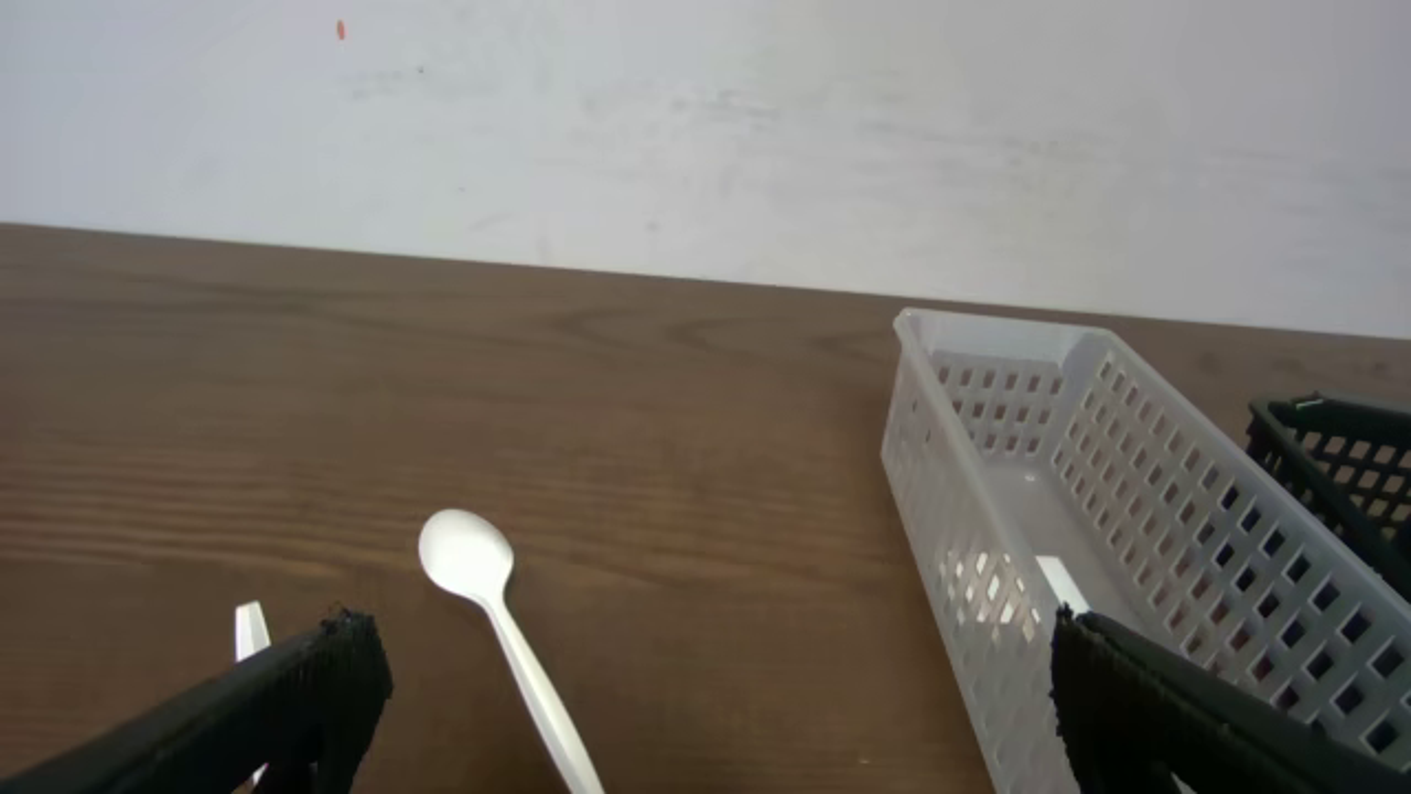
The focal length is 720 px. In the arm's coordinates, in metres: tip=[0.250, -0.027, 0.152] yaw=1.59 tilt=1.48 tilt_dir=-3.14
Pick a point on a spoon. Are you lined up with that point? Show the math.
Spoon: at (468, 554)
Spot straight below the gripper: below the image
Offset right in the image ≈ -0.090 m
Offset up in the image ≈ 0.173 m
Image right, in the arm's axes = (cos(yaw), sin(yaw)) = (cos(1.59), sin(1.59)) = (-0.019, 1.000)
Image up, in the arm's axes = (-sin(yaw), cos(yaw)) = (-1.000, -0.019)
Move = offset right × image right + offset up × image up = -0.090 × (-0.019, 1.000) + 0.173 × (-1.000, -0.019) = (-0.171, -0.093) m
Goal = tip + move = (0.250, -0.027) + (-0.171, -0.093) = (0.079, -0.120) m
Length of the move = √((-0.171)² + (-0.093)²) = 0.195 m
Lined up (within 0.02 m)? 0.195 ≥ 0.02, so no
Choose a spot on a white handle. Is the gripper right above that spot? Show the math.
White handle: at (541, 698)
Spot straight below the gripper: below the image
Offset right in the image ≈ -0.043 m
Offset up in the image ≈ 0.107 m
Image right, in the arm's axes = (cos(yaw), sin(yaw)) = (cos(1.59), sin(1.59)) = (-0.019, 1.000)
Image up, in the arm's axes = (-sin(yaw), cos(yaw)) = (-1.000, -0.019)
Move = offset right × image right + offset up × image up = -0.043 × (-0.019, 1.000) + 0.107 × (-1.000, -0.019) = (-0.106, -0.045) m
Goal = tip + move = (0.250, -0.027) + (-0.106, -0.045) = (0.144, -0.072) m
Length of the move = √((-0.106)² + (-0.045)²) = 0.115 m
Lined up (within 0.02 m)? 0.115 ≥ 0.02, so no
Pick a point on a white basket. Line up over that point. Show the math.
White basket: at (1054, 462)
Spot straight below the gripper: below the image
Offset right in the image ≈ 0.220 m
Offset up in the image ≈ 0.273 m
Image right, in the arm's axes = (cos(yaw), sin(yaw)) = (cos(1.59), sin(1.59)) = (-0.019, 1.000)
Image up, in the arm's axes = (-sin(yaw), cos(yaw)) = (-1.000, -0.019)
Move = offset right × image right + offset up × image up = 0.220 × (-0.019, 1.000) + 0.273 × (-1.000, -0.019) = (-0.277, 0.215) m
Goal = tip + move = (0.250, -0.027) + (-0.277, 0.215) = (-0.027, 0.188) m
Length of the move = √((-0.277)² + 0.215²) = 0.351 m
Lined up to begin with (within 0.02 m)? 0.351 ≥ 0.02, so no
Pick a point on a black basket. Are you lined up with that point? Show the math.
Black basket: at (1330, 440)
Spot straight below the gripper: below the image
Offset right in the image ≈ 0.343 m
Offset up in the image ≈ 0.245 m
Image right, in the arm's axes = (cos(yaw), sin(yaw)) = (cos(1.59), sin(1.59)) = (-0.019, 1.000)
Image up, in the arm's axes = (-sin(yaw), cos(yaw)) = (-1.000, -0.019)
Move = offset right × image right + offset up × image up = 0.343 × (-0.019, 1.000) + 0.245 × (-1.000, -0.019) = (-0.252, 0.338) m
Goal = tip + move = (0.250, -0.027) + (-0.252, 0.338) = (-0.002, 0.311) m
Length of the move = √((-0.252)² + 0.338²) = 0.422 m
Lined up (within 0.02 m)? 0.422 ≥ 0.02, so no
